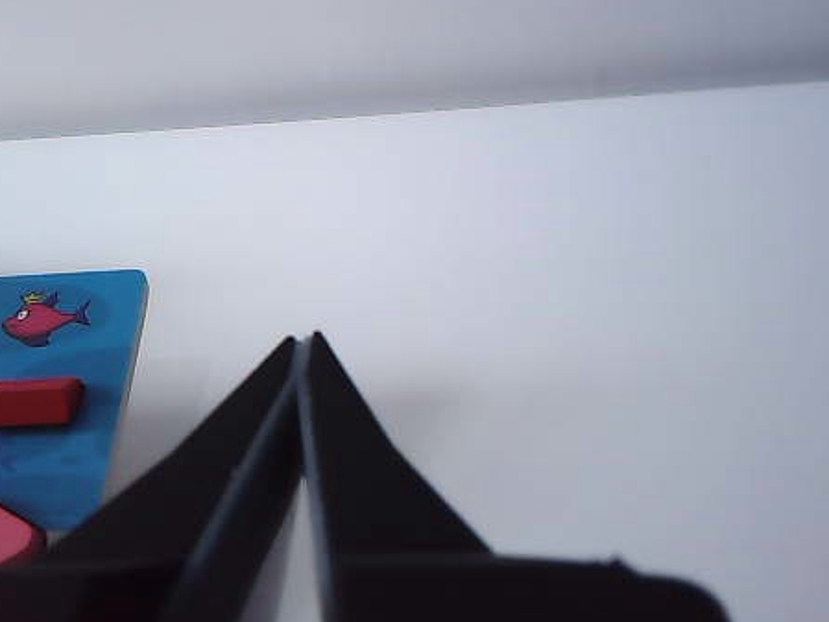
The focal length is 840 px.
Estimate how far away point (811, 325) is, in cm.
34.8
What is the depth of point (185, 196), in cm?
49.6
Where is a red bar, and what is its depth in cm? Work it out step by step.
Pixel: (32, 399)
Edge pixels: (25, 380), (27, 426)
Apparent size = √((27 - 25)² + (426 - 380)²) = 46 px
Physical size ≈ 1.5 cm
Depth = focal length × physical size / apparent size = 840 × 1.5 / 46 = 27.4 cm
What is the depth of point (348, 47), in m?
0.57
